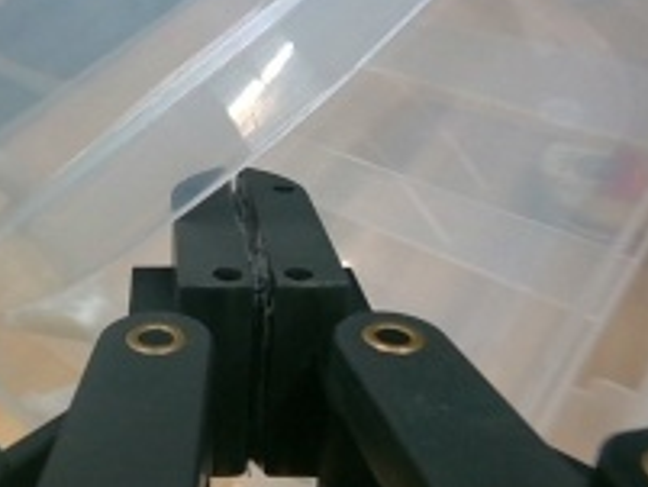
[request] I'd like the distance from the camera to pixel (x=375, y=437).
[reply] 0.069 metres.
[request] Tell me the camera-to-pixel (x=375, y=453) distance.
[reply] 0.070 metres.
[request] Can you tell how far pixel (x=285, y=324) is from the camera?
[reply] 0.087 metres.
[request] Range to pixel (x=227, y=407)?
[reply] 0.089 metres.
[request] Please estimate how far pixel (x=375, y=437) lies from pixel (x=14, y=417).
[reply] 0.285 metres.
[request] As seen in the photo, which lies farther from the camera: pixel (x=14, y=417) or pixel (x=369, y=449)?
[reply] Pixel (x=14, y=417).
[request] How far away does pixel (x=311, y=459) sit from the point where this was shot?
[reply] 0.094 metres.
